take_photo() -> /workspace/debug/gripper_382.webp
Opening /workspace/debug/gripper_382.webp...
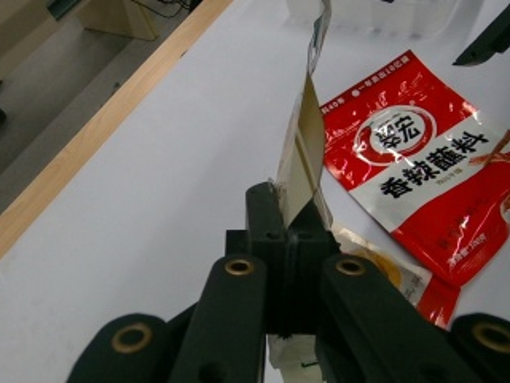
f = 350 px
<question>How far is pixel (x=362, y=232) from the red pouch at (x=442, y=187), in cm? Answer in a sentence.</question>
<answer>The distance of pixel (x=362, y=232) from the red pouch at (x=442, y=187) is about 7.9 centimeters.</answer>
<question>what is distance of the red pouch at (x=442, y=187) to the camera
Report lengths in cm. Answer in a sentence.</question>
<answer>The camera sees the red pouch at (x=442, y=187) at a depth of 31.4 centimeters.</answer>
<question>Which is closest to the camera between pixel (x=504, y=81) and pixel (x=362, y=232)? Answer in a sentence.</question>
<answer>Comparing pixel (x=504, y=81) with pixel (x=362, y=232), the nearer to the camera is pixel (x=362, y=232).</answer>
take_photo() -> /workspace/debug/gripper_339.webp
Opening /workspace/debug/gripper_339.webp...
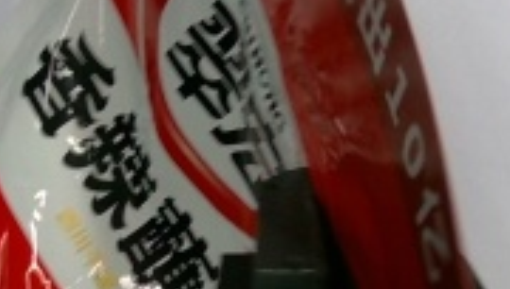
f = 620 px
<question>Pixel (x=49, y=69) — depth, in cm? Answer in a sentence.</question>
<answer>The distance from the camera to pixel (x=49, y=69) comes out to 18.0 centimeters.</answer>
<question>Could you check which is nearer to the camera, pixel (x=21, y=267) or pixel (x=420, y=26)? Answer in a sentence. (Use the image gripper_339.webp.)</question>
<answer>Between pixel (x=21, y=267) and pixel (x=420, y=26), the lens is nearest to pixel (x=21, y=267).</answer>
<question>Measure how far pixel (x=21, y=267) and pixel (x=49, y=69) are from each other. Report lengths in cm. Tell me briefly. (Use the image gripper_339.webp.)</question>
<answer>From pixel (x=21, y=267) to pixel (x=49, y=69) it is 6.1 centimeters.</answer>
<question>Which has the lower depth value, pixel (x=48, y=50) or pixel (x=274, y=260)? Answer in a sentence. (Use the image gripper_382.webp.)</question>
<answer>Of pixel (x=48, y=50) and pixel (x=274, y=260), nearest the camera position is pixel (x=274, y=260).</answer>
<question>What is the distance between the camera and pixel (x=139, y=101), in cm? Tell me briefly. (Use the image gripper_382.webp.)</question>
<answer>The distance between the lens and pixel (x=139, y=101) is 52.5 centimeters.</answer>
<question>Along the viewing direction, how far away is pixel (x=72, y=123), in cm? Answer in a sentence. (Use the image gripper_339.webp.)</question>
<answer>The estimated depth of pixel (x=72, y=123) from the camera is 17.8 centimeters.</answer>
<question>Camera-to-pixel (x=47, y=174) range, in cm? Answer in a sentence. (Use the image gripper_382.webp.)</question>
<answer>The estimated depth of pixel (x=47, y=174) from the camera is 48.3 centimeters.</answer>
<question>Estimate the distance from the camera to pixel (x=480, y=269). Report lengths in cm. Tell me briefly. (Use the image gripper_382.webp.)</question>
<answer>The range from the camera to pixel (x=480, y=269) is 27.4 centimeters.</answer>
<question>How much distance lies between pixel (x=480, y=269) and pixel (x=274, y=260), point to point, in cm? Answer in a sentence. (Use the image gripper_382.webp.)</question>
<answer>Pixel (x=274, y=260) lies at a distance from pixel (x=480, y=269) of about 26.1 centimeters.</answer>
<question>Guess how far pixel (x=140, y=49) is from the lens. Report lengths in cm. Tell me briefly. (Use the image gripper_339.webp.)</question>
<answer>The depth of pixel (x=140, y=49) is 16.0 centimeters.</answer>
